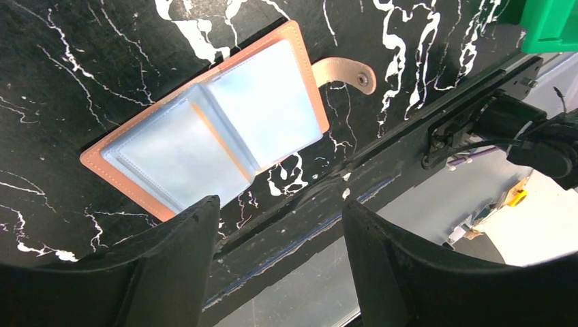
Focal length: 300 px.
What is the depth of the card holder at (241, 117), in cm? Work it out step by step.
Real size ≈ 17.7 cm
Edges: (127, 195), (332, 58)
Apparent size = √((332 − 127)² + (195 − 58)²) = 247 px
Distance from the camera = focal length × real size ÷ apparent size = 300 × 17.7 ÷ 247 = 21.5 cm
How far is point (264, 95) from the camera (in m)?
0.20
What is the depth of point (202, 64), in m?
0.18
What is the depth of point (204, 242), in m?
0.12
